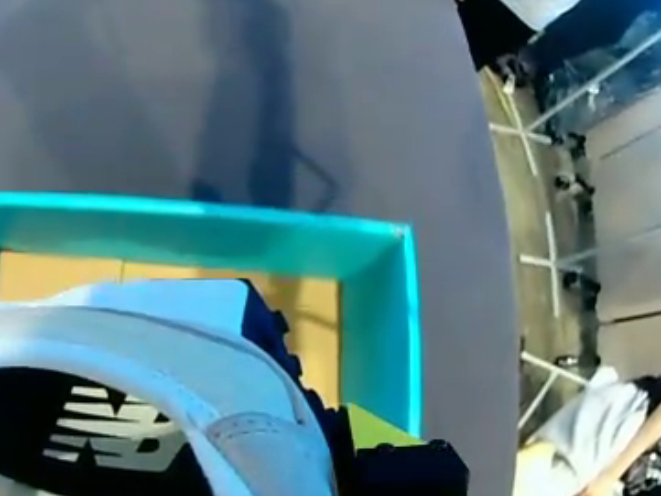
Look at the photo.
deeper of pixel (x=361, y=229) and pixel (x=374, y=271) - pixel (x=374, y=271)
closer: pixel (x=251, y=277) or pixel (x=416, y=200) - pixel (x=251, y=277)
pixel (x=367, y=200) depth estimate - 42.3 cm
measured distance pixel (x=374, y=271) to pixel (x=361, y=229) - 6.1 cm
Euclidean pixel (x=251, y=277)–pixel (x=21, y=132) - 32.4 cm
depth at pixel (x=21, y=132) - 32.4 cm
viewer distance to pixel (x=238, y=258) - 32.5 cm
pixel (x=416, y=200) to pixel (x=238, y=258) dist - 22.4 cm
